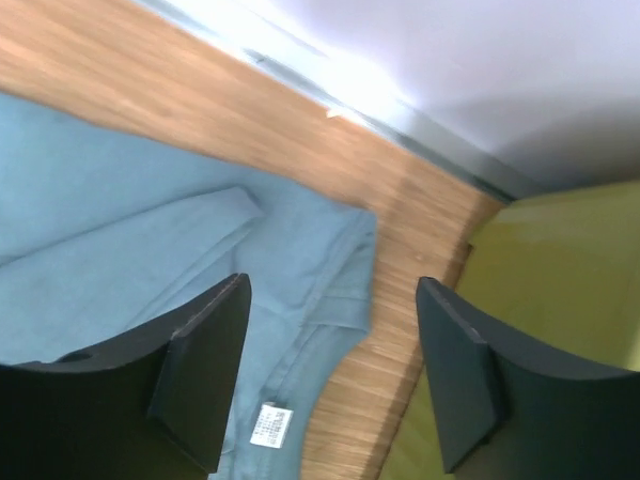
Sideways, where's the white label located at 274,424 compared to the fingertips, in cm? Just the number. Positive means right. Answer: -3.9
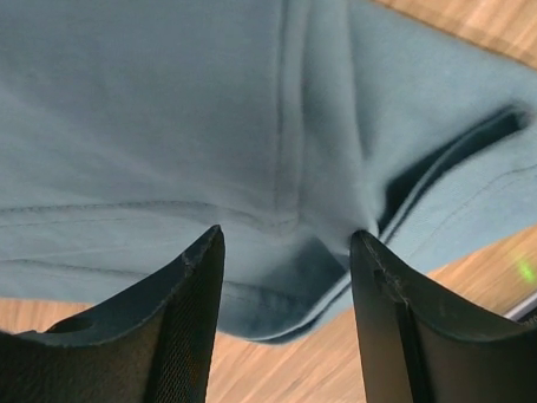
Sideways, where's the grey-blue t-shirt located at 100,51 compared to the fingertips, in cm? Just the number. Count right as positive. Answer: -4.4
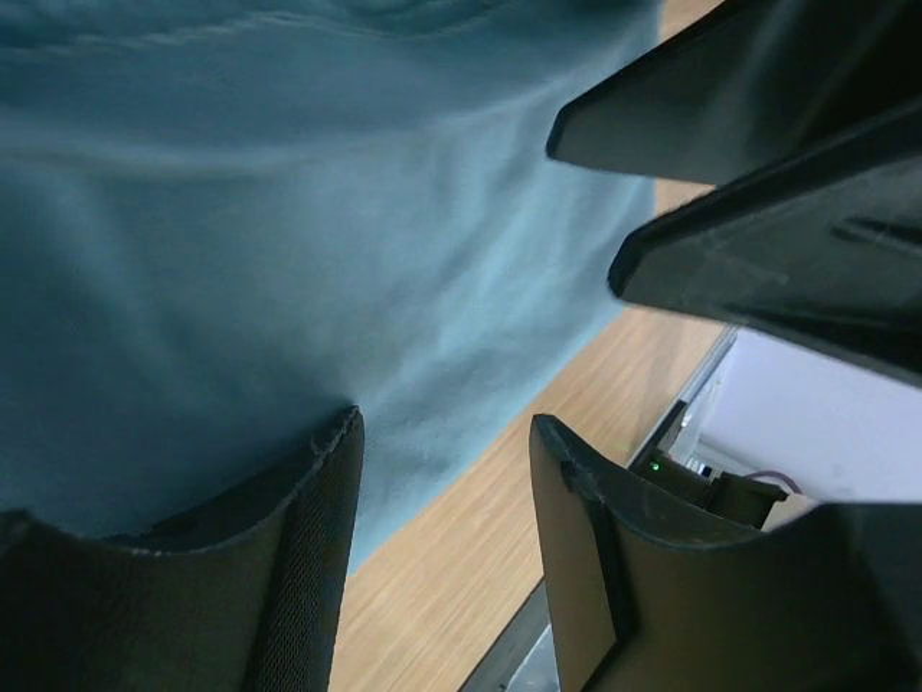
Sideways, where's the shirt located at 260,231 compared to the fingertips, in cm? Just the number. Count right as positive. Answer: -3.4
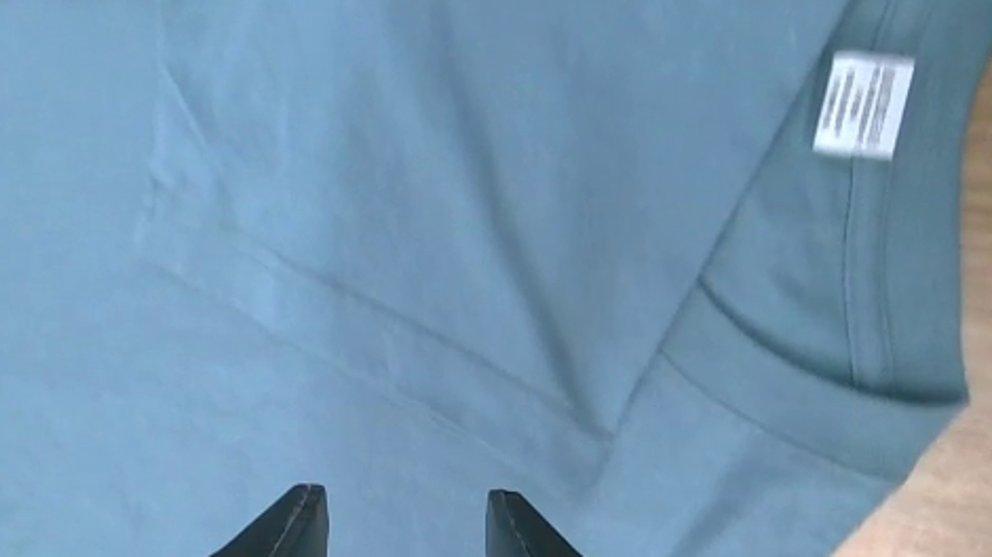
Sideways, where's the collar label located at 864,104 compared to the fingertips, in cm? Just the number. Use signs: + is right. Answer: 12.8
